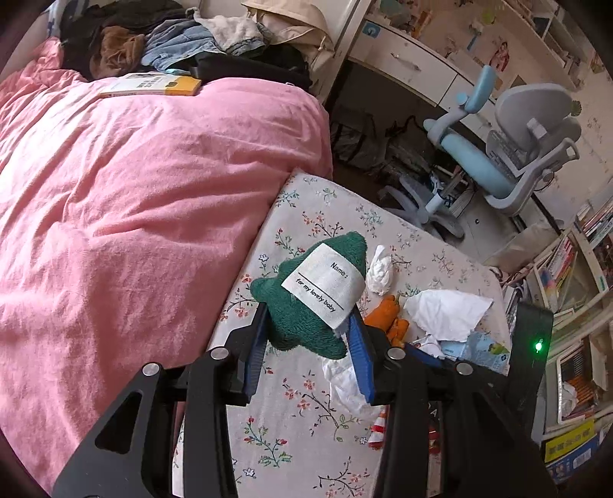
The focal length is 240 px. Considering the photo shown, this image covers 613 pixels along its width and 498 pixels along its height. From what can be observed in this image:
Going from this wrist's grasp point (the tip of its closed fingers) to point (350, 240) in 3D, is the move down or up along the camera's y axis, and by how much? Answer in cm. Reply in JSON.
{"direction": "up", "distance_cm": 3.9}

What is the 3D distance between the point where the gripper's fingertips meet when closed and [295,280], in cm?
3.0

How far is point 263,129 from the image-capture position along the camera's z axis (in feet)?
1.023

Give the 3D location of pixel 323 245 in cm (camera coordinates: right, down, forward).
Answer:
(0.9, -0.2, 11.8)

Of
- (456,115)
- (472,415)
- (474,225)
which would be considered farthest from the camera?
(474,225)

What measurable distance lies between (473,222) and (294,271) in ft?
3.761

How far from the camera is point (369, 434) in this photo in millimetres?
165

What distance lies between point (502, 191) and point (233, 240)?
742mm

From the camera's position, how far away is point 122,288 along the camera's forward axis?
0.138 metres

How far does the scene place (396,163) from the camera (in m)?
1.153

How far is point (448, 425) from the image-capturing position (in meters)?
0.046

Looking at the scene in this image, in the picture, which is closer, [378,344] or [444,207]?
[378,344]

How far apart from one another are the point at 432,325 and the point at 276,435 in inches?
8.28

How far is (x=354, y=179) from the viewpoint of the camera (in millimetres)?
1192

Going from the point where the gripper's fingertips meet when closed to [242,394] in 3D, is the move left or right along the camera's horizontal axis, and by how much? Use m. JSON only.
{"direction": "left", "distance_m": 0.019}

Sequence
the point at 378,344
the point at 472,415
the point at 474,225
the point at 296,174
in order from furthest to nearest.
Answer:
1. the point at 474,225
2. the point at 296,174
3. the point at 378,344
4. the point at 472,415

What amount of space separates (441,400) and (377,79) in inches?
57.20

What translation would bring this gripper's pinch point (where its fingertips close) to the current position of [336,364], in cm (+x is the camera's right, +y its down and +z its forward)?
(2.9, 7.1, 6.6)

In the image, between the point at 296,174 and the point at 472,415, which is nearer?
the point at 472,415

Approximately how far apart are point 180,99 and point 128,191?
0.240 metres

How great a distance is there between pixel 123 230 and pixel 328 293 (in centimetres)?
18.0

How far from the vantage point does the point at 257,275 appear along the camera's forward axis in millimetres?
223

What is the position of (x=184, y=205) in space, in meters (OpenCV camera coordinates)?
(-0.112, -0.040, 0.197)

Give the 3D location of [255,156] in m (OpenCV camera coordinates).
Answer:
(-0.062, -0.116, 0.276)

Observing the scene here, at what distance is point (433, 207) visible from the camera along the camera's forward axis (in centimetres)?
86.7

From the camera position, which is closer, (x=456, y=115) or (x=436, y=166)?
(x=456, y=115)

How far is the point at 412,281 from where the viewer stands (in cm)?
29.3
